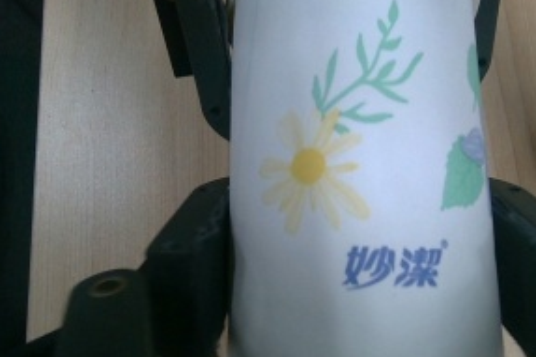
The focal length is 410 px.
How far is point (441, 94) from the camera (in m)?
0.069
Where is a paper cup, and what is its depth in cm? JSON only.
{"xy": [366, 320], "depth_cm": 6.5}
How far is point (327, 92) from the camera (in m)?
0.066
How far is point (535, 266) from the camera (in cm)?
7.0
